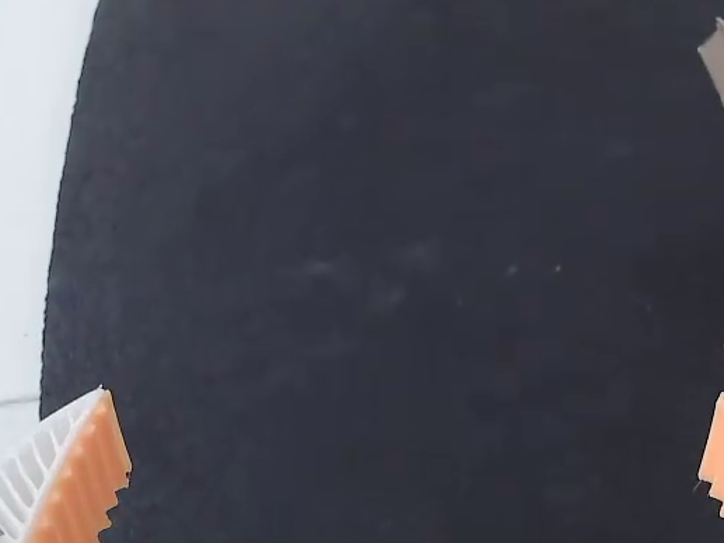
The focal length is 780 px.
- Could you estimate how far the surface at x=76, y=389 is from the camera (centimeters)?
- 41.9 centimeters
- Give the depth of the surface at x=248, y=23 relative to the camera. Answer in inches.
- 22.1 inches
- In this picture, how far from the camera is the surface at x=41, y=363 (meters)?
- 0.436 meters
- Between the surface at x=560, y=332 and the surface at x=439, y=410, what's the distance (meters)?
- 0.079 meters
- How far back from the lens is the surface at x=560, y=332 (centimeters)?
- 40.3 centimeters
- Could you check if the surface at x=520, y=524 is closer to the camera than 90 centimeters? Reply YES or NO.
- YES
